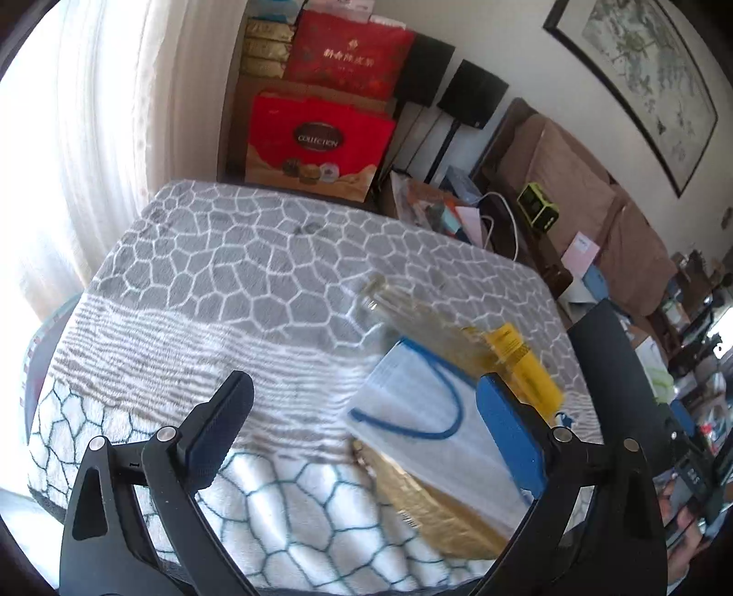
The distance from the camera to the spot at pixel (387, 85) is 572 mm.
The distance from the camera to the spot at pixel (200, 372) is 173 mm.
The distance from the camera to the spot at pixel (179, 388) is 160 mm.
